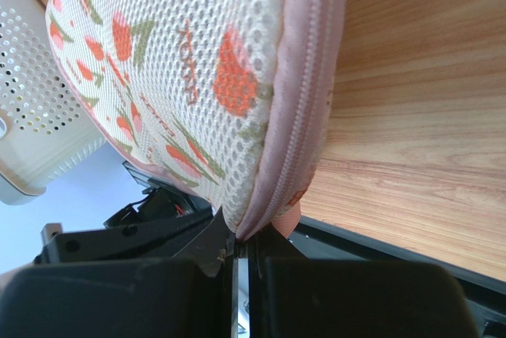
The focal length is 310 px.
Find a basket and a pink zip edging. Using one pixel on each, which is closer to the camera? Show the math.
Basket: pixel (4, 106), depth ≈ 37.3 cm
Pink zip edging: pixel (296, 142), depth ≈ 7.6 cm
Compare the depths: 7.6 < 37.3
Answer: pink zip edging
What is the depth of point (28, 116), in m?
0.38
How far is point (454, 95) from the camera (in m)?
0.11
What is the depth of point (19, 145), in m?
0.38
